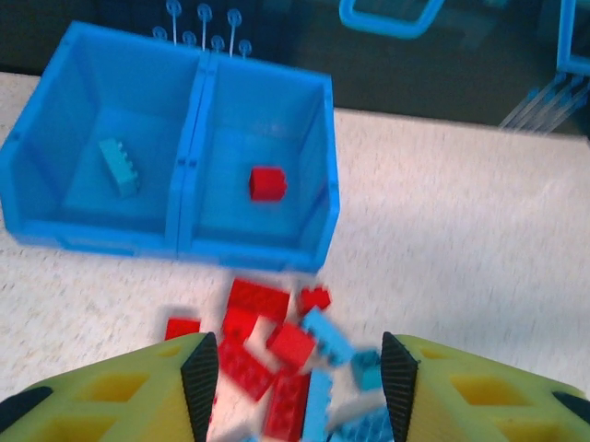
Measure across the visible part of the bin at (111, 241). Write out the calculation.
True span ≈ 30.3 cm
Edge pixels: (13, 128), (336, 173)
Span in pixels = √((336 - 13)² + (173 - 128)²) = 326 px
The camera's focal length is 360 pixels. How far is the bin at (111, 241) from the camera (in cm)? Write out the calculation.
Depth = focal length · true span / span in pixels = 360 · 30.3 / 326 = 33.5 cm
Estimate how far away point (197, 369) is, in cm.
7.7
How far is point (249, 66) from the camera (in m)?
0.435
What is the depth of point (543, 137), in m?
0.714
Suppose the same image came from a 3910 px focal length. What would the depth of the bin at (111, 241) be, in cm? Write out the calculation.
Depth = focal length · true span / span in pixels = 3910 · 30.3 / 326 = 363.4 cm
